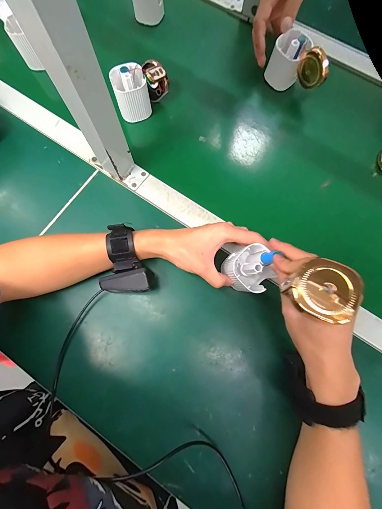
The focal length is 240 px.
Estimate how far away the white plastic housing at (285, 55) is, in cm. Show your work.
Edges: (300, 31), (272, 88)
Physical size ≈ 11.2 cm
Apparent size = √((300 - 272)² + (88 - 31)²) = 64 px
Depth = focal length × physical size / apparent size = 240 × 11.2 / 64 = 42.0 cm
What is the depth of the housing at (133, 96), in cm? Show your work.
Edges: (123, 63), (141, 121)
Physical size ≈ 10.3 cm
Apparent size = √((141 - 123)² + (121 - 63)²) = 61 px
Depth = focal length × physical size / apparent size = 240 × 10.3 / 61 = 40.5 cm
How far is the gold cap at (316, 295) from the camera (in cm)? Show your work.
Edges: (280, 284), (355, 317)
Physical size ≈ 7.2 cm
Apparent size = √((355 - 280)² + (317 - 284)²) = 82 px
Depth = focal length × physical size / apparent size = 240 × 7.2 / 82 = 21.1 cm
